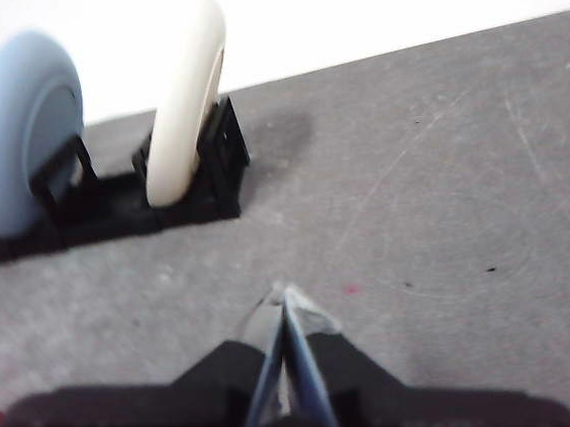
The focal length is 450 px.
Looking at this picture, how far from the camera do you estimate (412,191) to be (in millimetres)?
384

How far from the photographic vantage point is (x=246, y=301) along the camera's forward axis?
324mm

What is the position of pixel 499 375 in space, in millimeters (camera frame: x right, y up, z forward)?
(109, -82, 232)

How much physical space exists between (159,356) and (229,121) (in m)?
0.245

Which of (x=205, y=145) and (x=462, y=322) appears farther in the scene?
(x=205, y=145)

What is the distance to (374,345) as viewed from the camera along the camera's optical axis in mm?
266

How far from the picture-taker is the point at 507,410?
5.6cm

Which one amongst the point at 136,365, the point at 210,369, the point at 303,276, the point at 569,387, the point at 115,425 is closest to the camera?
the point at 115,425

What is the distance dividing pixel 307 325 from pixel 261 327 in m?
0.011

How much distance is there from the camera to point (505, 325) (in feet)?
0.835

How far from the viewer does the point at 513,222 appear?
0.320 meters

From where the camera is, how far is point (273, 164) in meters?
0.494

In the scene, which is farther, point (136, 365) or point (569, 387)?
point (136, 365)

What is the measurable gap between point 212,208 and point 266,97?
31.8cm

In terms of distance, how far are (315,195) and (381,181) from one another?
2.39 inches

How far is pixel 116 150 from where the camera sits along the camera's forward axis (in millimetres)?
654

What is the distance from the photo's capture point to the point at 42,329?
355 millimetres

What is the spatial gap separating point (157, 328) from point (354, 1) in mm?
573

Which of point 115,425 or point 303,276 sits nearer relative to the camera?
point 115,425

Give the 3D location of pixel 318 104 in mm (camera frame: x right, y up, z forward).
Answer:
(45, 146, 608)

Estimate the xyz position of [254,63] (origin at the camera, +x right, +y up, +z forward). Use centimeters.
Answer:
(-5.0, 24.5, 73.9)

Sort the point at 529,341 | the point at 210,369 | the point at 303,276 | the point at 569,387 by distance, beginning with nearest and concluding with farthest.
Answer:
the point at 210,369 → the point at 569,387 → the point at 529,341 → the point at 303,276

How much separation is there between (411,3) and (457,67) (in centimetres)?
16.0
